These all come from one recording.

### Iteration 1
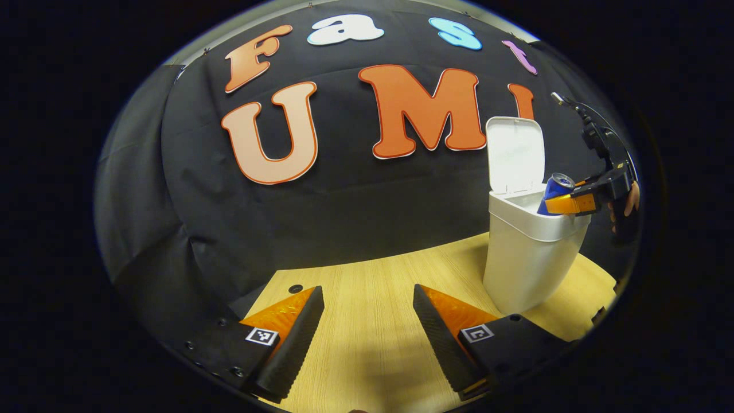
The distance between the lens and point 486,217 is 572 millimetres.
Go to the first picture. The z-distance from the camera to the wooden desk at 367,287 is 517 millimetres.
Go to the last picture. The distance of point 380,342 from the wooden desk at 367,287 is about 218 millimetres.

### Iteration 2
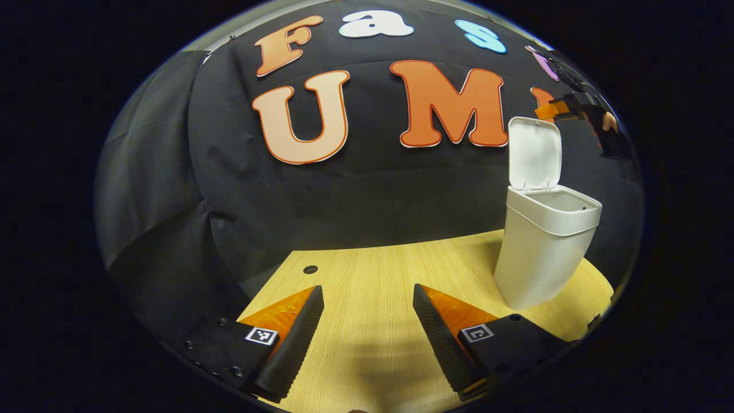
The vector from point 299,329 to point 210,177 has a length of 558 millimetres.
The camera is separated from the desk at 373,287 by 481 millimetres.
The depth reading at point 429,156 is 476 millimetres.
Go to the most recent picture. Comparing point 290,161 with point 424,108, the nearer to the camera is point 424,108.
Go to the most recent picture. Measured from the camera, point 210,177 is 390 millimetres away.
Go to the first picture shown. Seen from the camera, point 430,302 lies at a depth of 109 millimetres.
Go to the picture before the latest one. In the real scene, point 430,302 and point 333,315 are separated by 411 millimetres, point to point.
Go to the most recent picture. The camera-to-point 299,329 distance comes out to 79 millimetres.
